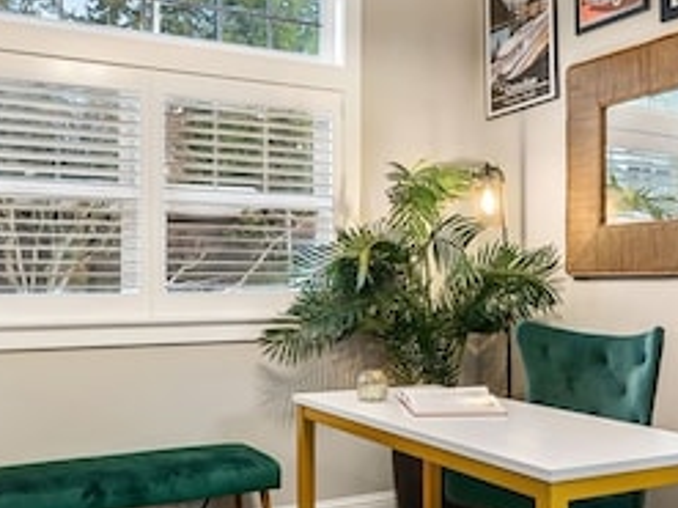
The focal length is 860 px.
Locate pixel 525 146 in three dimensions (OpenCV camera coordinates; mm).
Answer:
(931, -527, 4276)

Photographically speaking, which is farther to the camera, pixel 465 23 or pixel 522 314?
pixel 465 23

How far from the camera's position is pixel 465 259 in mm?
3865

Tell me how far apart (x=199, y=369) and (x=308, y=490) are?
2.82 feet

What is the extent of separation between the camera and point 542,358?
323 cm

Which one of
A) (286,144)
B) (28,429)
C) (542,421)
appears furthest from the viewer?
(286,144)

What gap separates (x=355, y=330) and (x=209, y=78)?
51.2 inches

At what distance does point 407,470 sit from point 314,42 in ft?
6.87

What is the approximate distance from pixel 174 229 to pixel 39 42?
36.4 inches

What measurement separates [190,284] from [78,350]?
0.57 meters

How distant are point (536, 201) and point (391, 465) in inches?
58.2

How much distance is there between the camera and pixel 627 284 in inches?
145

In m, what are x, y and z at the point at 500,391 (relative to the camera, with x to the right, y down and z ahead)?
(0.83, 0.70, 4.32)

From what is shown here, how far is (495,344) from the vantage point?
4337mm

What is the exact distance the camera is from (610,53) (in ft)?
12.3

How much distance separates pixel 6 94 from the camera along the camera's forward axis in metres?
3.47

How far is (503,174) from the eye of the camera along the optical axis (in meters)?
4.35

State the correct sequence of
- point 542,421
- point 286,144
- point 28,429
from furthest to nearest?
point 286,144 → point 28,429 → point 542,421

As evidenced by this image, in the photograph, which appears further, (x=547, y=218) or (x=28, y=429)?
(x=547, y=218)

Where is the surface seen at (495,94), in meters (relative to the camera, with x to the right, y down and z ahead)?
(0.81, -0.82, 4.47)

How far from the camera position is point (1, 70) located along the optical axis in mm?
3440

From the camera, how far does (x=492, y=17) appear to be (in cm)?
450

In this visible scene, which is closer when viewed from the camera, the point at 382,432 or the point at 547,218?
the point at 382,432
